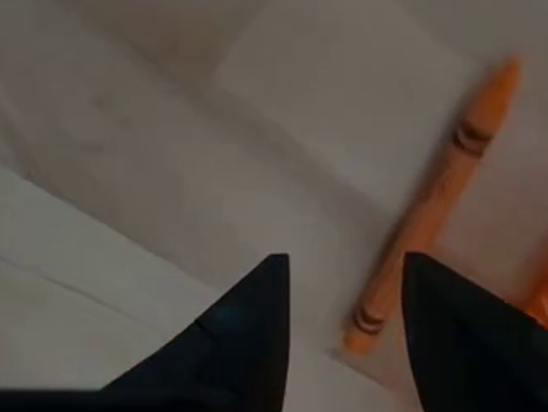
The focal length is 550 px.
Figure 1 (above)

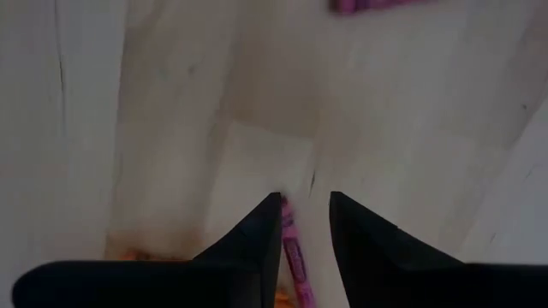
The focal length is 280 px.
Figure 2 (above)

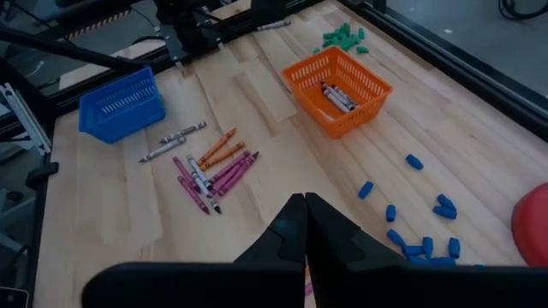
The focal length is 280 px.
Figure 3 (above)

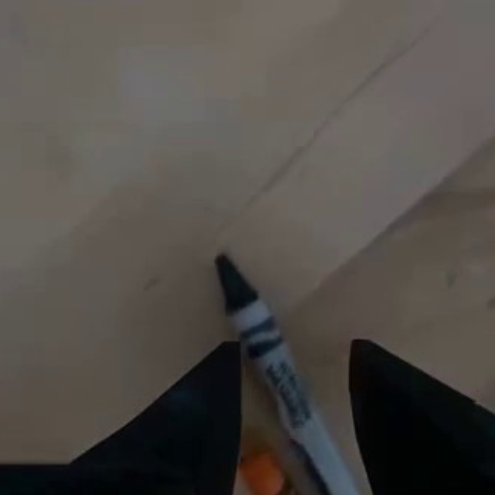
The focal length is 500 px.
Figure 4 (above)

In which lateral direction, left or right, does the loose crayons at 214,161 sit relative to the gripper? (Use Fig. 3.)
left

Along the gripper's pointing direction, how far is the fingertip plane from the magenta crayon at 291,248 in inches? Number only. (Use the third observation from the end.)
1.0

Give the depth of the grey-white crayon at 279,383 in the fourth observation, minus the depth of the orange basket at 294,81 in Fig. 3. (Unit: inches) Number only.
-15.2

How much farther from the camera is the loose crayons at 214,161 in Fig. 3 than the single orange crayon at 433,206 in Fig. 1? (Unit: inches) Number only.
12.4

